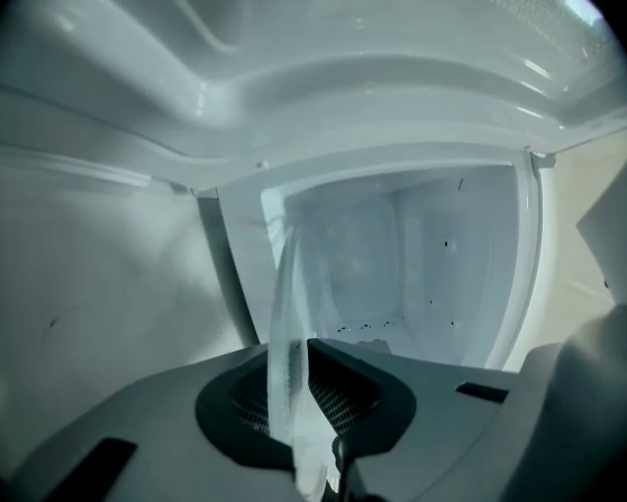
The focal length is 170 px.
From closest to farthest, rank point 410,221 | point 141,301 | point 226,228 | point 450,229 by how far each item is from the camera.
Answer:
1. point 141,301
2. point 226,228
3. point 450,229
4. point 410,221

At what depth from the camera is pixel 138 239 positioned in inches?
2.33

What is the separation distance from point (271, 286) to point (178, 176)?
8.6 centimetres

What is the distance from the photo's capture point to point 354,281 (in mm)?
364

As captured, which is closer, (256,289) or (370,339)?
(256,289)

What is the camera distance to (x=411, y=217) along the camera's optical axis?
0.300 meters

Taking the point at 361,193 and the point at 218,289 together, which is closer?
the point at 218,289

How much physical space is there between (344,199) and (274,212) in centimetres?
23.0

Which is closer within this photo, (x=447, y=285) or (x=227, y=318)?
(x=227, y=318)

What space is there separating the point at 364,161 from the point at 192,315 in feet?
0.444

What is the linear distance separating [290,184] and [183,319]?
104mm

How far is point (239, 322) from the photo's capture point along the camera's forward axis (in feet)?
0.425

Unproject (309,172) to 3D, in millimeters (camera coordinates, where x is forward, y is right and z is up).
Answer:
(88, -2, 43)

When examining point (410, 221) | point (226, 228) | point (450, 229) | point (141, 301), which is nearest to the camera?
point (141, 301)

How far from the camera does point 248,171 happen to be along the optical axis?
77mm

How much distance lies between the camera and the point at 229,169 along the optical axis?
0.237ft

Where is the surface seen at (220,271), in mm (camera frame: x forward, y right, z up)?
(117, -71, -15)

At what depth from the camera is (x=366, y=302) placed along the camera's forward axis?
37.2cm

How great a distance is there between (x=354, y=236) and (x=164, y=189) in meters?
0.318

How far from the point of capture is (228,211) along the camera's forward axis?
97 millimetres

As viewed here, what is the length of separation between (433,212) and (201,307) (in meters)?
0.319

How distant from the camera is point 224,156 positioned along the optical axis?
6.4cm

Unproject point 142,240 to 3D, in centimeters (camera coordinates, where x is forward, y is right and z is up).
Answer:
(6.1, -8.5, 0.6)
